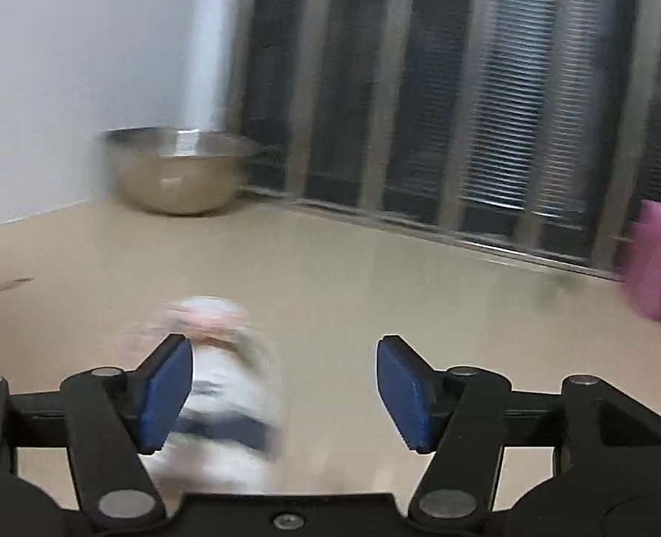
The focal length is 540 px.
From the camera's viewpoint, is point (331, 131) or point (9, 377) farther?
point (331, 131)

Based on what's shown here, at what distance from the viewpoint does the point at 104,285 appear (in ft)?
1.579

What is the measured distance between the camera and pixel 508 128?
770 millimetres

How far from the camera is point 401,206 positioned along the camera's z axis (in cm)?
83.7

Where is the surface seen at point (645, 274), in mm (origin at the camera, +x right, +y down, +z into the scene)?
(408, 17, 626)

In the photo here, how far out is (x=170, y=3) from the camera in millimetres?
775

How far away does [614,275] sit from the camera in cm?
73.7

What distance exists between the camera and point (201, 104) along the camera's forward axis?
0.925 meters

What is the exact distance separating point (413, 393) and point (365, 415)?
0.279m

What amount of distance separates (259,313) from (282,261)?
0.148 meters

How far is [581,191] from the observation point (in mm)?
768

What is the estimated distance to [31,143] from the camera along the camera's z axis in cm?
59.1

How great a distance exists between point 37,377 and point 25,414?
29.2 centimetres

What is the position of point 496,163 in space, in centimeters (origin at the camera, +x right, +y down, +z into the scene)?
(25.2, -15.3, 78.8)

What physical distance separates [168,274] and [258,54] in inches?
18.37

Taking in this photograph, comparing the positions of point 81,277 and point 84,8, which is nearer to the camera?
point 81,277

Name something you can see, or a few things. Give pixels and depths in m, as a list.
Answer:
- steel bowl [179, 167]: 0.683 m
- beige floor [443, 292]: 0.603 m

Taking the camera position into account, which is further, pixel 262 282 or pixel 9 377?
pixel 262 282
